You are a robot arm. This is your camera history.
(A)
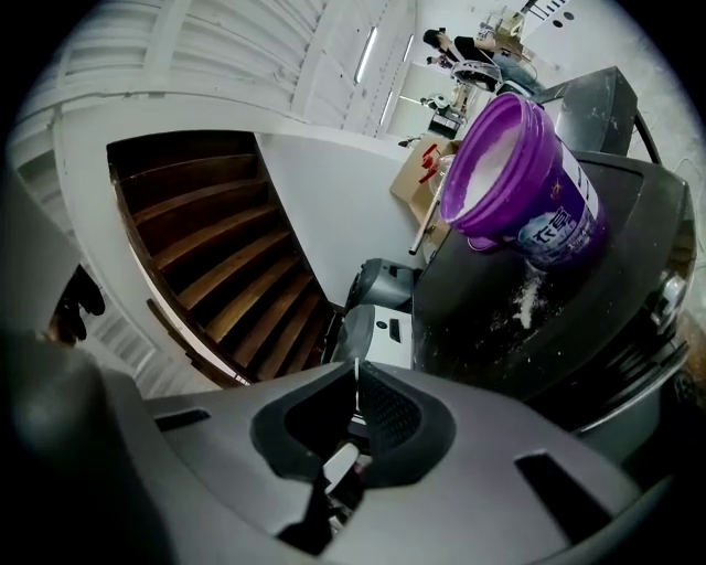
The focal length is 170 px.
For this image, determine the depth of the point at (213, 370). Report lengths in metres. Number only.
1.16

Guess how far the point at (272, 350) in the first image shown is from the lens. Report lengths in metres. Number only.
1.34

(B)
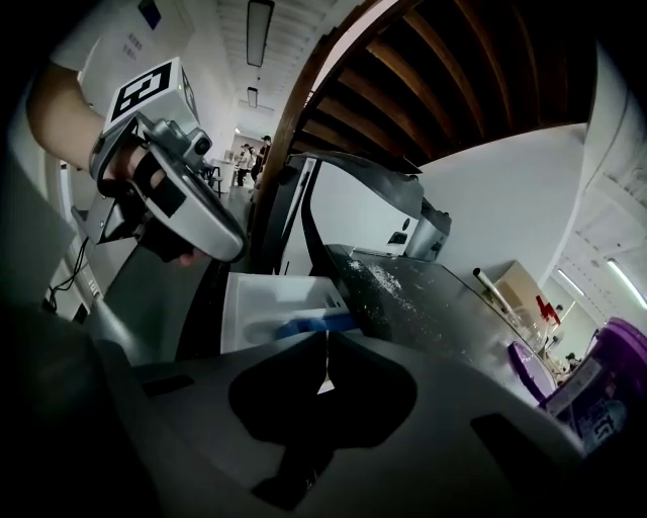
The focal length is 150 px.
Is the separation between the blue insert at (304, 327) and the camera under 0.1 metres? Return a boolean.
False

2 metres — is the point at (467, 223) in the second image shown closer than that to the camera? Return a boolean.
True

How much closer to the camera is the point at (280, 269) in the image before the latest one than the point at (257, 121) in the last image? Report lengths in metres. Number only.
1.71

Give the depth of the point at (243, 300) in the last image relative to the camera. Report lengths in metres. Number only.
0.16

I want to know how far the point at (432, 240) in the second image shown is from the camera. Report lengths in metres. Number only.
0.93

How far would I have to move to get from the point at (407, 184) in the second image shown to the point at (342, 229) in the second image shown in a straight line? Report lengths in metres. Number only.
0.27

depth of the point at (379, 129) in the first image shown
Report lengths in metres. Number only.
4.28

